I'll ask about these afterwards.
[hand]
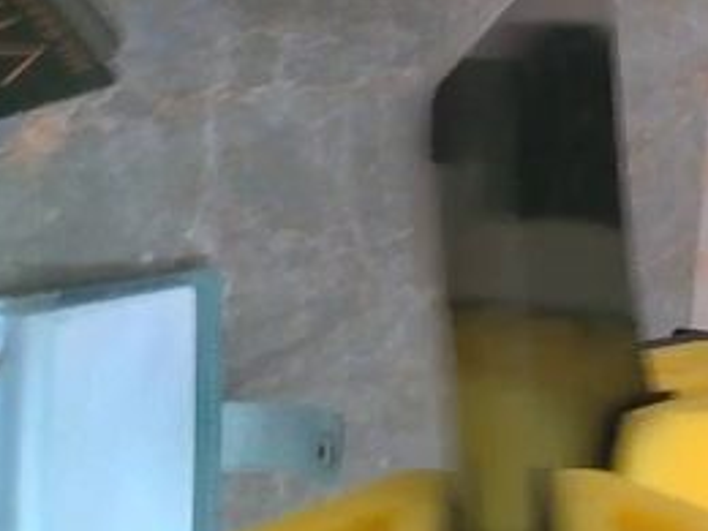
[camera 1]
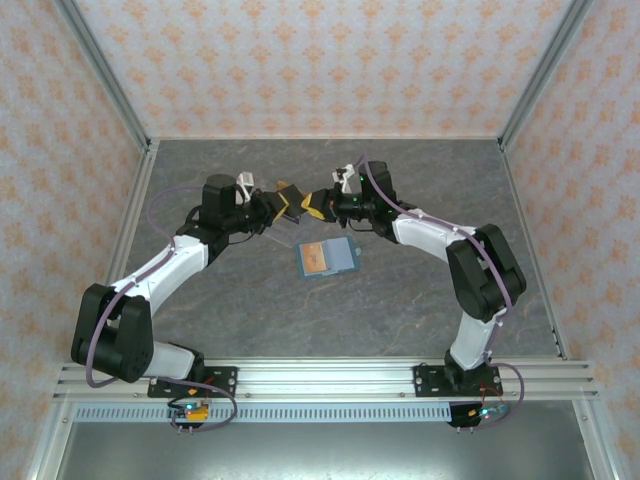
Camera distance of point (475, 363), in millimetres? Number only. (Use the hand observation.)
91
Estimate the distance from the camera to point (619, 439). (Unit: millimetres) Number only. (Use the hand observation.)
123
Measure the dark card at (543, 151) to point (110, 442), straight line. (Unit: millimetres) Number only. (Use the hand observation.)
226
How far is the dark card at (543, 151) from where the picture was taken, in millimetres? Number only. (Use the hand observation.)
95
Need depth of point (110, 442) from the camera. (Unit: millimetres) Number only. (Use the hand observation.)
299
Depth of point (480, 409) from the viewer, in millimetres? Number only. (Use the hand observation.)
91
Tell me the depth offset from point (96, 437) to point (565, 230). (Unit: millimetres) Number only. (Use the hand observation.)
-192
